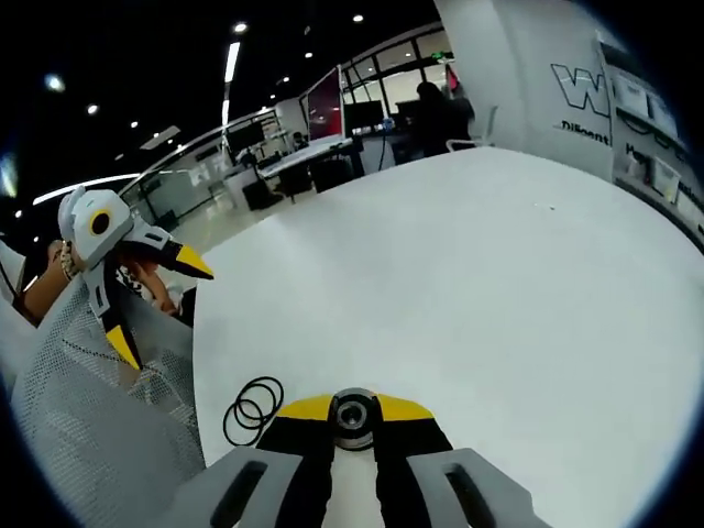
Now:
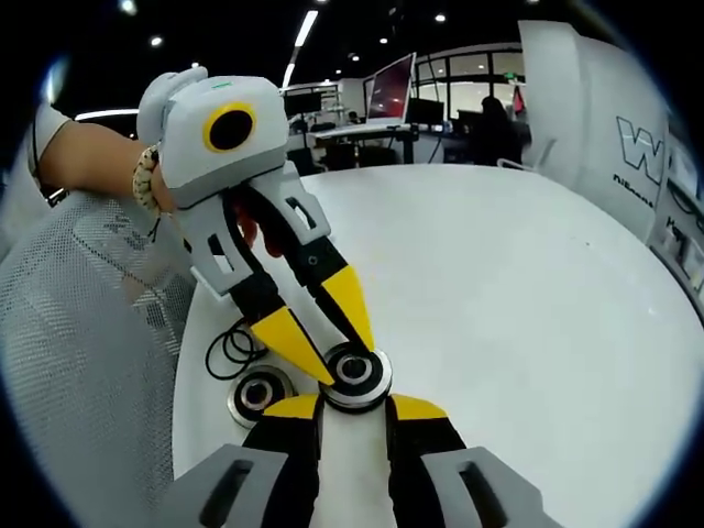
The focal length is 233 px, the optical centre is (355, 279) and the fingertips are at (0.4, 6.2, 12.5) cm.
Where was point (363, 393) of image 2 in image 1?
[360, 436]
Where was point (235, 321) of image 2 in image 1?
[239, 391]
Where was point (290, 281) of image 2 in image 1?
[268, 329]
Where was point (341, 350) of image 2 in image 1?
[338, 399]
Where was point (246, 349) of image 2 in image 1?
[256, 416]
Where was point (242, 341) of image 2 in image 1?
[250, 409]
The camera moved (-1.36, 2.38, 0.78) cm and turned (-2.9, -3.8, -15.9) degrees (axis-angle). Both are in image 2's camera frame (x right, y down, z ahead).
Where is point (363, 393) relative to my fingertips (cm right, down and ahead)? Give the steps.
In image 1: (360, 436)
Lens distortion: too large to triangulate
Depth: about 11.3 cm
Right of the camera: about 0.5 cm
Down from the camera: about 6.1 cm
From the fingertips = (right, down, depth) - fingertips = (0.5, 6.1, 11.3) - (0.4, 6.2, 12.5) = (0.1, -0.1, -1.2) cm
Is that point where the fingertips would close? yes
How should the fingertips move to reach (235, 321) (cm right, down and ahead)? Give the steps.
In image 1: (239, 391)
Lens distortion: too large to triangulate
Depth: about 17.6 cm
Right of the camera: about -10.0 cm
Down from the camera: about 3.6 cm
From the fingertips = (right, down, depth) - fingertips = (-10.0, 3.6, 17.6) - (0.4, 6.2, 12.5) = (-10.4, -2.6, 5.1) cm
Is that point where the fingertips would close? no
